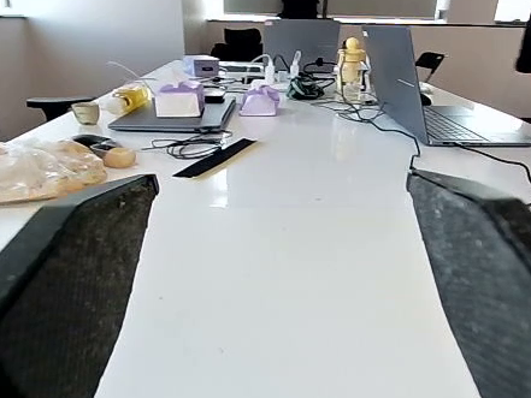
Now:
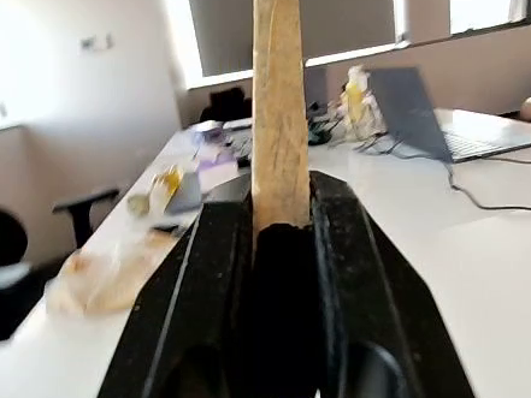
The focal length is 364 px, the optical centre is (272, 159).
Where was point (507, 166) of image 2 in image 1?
[481, 160]
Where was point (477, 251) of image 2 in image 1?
[394, 235]
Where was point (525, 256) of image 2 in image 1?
hidden
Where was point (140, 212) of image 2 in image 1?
[85, 122]
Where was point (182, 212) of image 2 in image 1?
[127, 131]
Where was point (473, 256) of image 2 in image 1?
[387, 239]
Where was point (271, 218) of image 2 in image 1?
moved
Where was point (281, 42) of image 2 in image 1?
moved
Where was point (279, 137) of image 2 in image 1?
moved
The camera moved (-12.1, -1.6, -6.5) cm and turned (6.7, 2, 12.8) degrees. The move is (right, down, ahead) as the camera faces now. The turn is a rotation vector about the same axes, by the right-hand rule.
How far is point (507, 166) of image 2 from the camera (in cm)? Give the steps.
Match in image 1: (481, 160)
Lens distortion: small
Without the rotation = (481, 160) rotated by (-6.7, -2, -12.8) degrees = (464, 158)
Parallax in x = 464 - 507 = -43 px
Pixels from centre = 464 - 272 = 192 px
Depth = (focal length * move right - pixels from centre * move ahead) / parallax = (364 * (-12.1) - 192 * (-6.5)) / (-43) = (-4404.4 - (-1248)) / (-43) = -3156.4 / (-43) = 73.4 cm
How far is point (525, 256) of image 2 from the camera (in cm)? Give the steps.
Match in image 1: hidden, so can't triangulate
Depth ~ 45.6 cm
